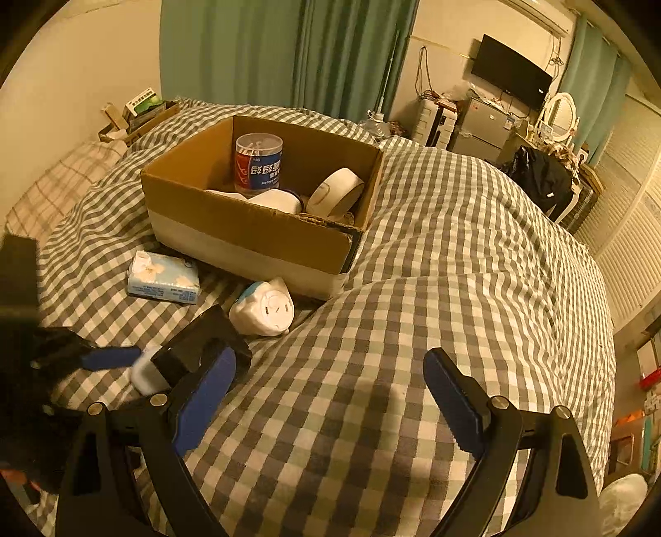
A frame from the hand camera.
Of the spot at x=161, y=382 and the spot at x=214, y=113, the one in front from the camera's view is the spot at x=161, y=382.
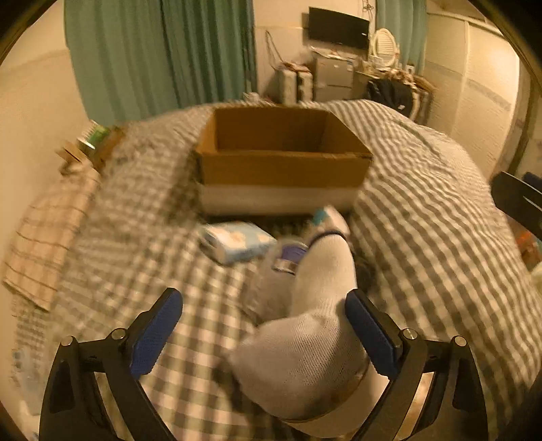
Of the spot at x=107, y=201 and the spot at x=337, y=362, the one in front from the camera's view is the spot at x=337, y=362.
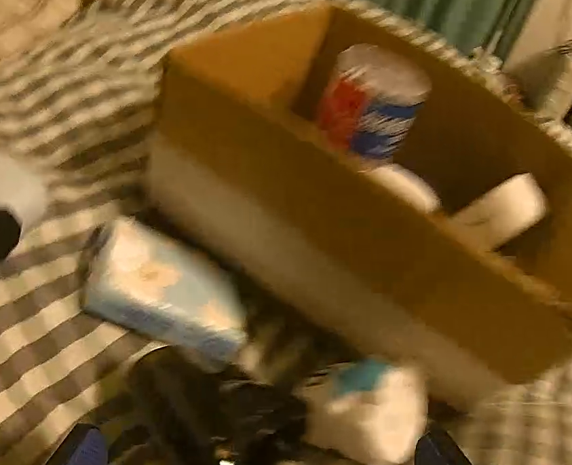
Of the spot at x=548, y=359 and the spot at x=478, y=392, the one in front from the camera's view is the spot at x=548, y=359.
